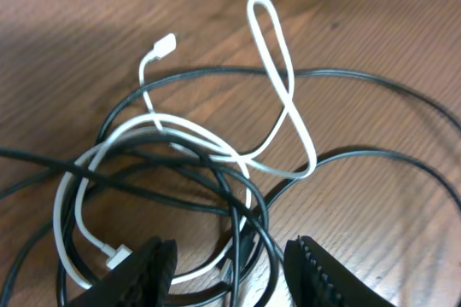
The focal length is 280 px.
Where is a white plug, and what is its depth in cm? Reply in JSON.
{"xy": [166, 45], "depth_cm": 19.7}
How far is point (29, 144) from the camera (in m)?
0.18
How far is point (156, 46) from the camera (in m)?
0.20
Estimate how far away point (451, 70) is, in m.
0.23
